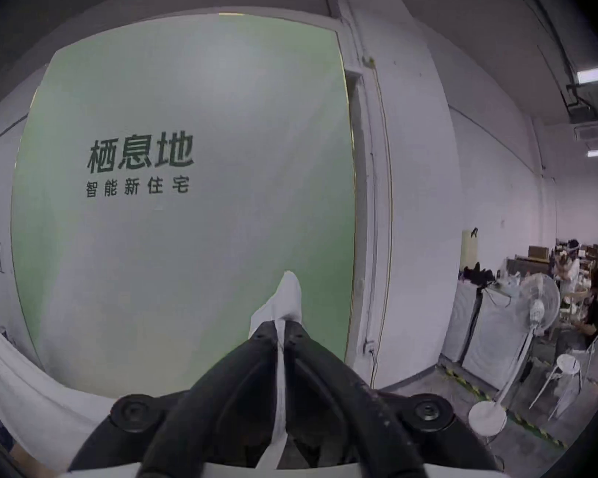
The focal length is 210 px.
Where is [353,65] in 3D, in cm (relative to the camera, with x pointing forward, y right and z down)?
(104.2, 38.3, -113.8)

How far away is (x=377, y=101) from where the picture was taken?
1103mm

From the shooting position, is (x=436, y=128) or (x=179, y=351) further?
(x=436, y=128)

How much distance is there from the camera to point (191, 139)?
1.363 ft

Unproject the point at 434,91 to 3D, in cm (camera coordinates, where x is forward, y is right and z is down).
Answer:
(126.7, 121.6, -126.5)

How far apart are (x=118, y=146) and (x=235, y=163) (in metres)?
0.318

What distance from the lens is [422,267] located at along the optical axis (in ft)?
4.201

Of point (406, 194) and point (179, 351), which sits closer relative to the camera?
point (179, 351)

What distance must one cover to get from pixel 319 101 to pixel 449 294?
5.705ft

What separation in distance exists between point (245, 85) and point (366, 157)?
2.850 feet

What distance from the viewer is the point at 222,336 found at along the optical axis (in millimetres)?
466

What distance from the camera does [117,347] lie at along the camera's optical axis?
374mm

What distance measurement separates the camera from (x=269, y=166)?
1.566 feet

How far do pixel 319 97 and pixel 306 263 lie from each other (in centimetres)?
46.3

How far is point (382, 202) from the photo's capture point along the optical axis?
1.148 metres

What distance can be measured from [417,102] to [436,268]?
1256 millimetres

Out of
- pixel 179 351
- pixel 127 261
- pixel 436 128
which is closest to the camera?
pixel 127 261

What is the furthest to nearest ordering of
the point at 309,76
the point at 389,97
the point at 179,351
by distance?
the point at 389,97 → the point at 309,76 → the point at 179,351

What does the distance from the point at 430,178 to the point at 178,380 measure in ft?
5.608

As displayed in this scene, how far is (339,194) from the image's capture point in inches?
21.10

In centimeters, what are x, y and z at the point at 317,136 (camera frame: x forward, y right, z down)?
(50.8, 5.1, -26.9)

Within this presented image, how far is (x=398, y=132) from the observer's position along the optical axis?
1153 millimetres

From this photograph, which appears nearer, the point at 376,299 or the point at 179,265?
the point at 179,265
